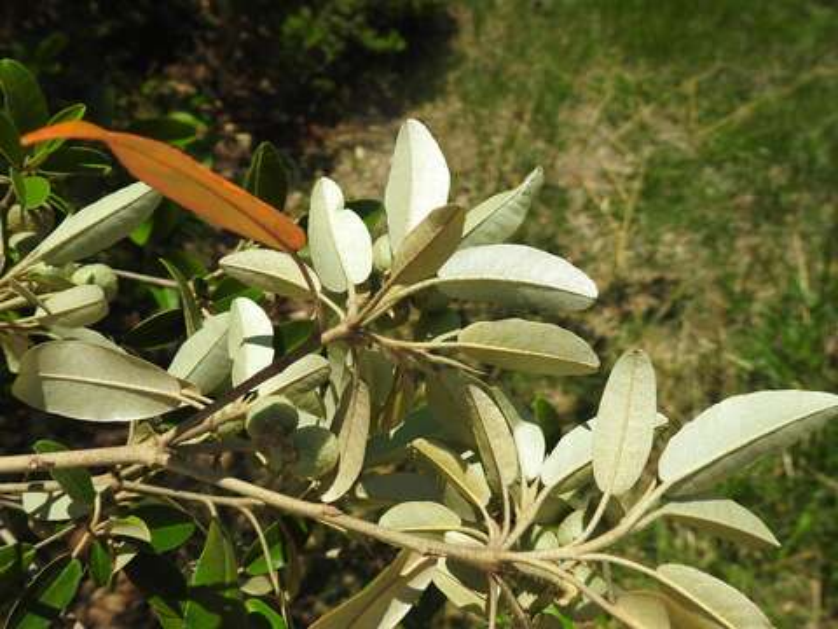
Say the depth of the orange leaf at pixel (185, 184). Tell me briefly.
It's roughly 0.197 metres from the lens.
Say the depth of the green fruit capsule at pixel (315, 451). Tell me briefly.
It's roughly 0.241 metres from the lens.
Say the depth of the surface at (72, 367). Tell me briefly.
It's roughly 0.239 metres from the lens.
Say the depth of the green leaf at pixel (93, 383). Tell me briefly.
It's roughly 0.242 metres from the lens.
Say the depth of the surface at (463, 400). Tell me briefly.
It's roughly 0.248 metres from the lens.
Say the depth of the surface at (418, 201). Tell me briefly.
It's roughly 0.252 metres from the lens.
